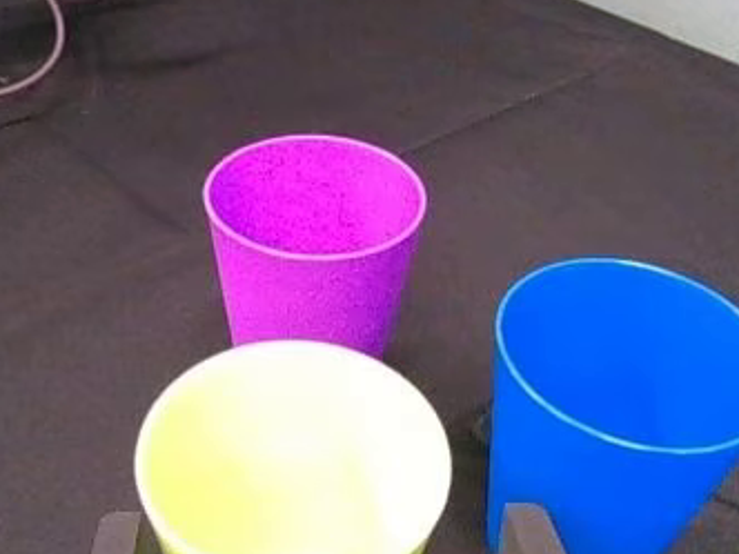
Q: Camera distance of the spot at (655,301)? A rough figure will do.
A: 24 cm
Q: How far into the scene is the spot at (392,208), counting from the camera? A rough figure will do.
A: 28 cm
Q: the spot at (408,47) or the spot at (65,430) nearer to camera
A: the spot at (65,430)
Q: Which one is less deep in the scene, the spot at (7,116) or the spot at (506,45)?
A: the spot at (7,116)
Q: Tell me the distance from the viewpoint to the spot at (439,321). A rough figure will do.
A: 34 cm
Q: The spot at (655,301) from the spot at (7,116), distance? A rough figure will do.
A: 33 cm
